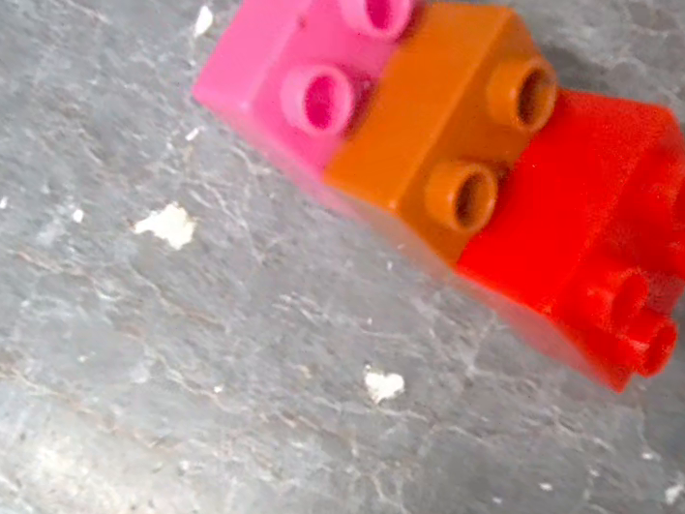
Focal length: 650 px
camera to the spot at pixel (646, 510) distance pls
[a] 11.2 centimetres
[b] 1.3 centimetres
[c] 5.5 centimetres
[d] 2.7 centimetres
[a] 11.2 centimetres
Guess how far the spot at pixel (5, 513) is from the lens.
[a] 13.0 centimetres
[b] 26.7 centimetres
[a] 13.0 centimetres
I need to know which of the spot at pixel (147, 217) and the spot at pixel (384, 163) is farther from the camera.
[a] the spot at pixel (384, 163)
[b] the spot at pixel (147, 217)
[b] the spot at pixel (147, 217)
Who's closer to the camera, the spot at pixel (564, 468) or the spot at pixel (85, 137)?
[a] the spot at pixel (85, 137)
[b] the spot at pixel (564, 468)
[b] the spot at pixel (564, 468)
Can you measure the spot at pixel (474, 72) to the spot at pixel (384, 163)? [centimetres]
1.7 centimetres
Tell me how far into the scene the spot at pixel (474, 72) sits, measured from the camera.
[a] 19.6 centimetres
[b] 9.4 centimetres
[b] 9.4 centimetres
